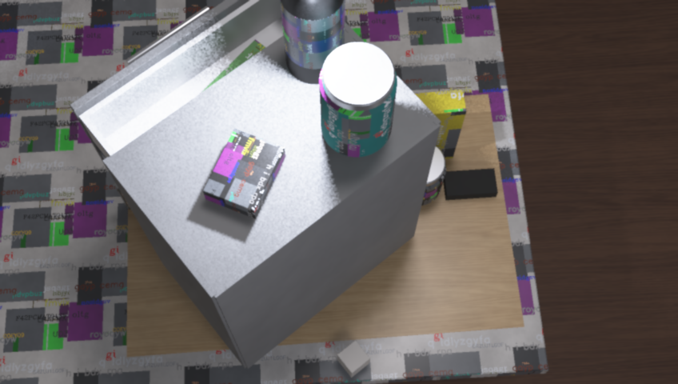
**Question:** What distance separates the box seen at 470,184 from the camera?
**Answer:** 1.56 m

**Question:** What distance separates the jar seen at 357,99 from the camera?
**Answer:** 1.02 m

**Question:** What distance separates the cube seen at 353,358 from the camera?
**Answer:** 1.44 m

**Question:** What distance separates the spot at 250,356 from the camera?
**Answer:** 1.41 m

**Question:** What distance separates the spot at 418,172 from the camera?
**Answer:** 1.26 m

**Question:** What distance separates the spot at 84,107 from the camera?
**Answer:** 1.18 m

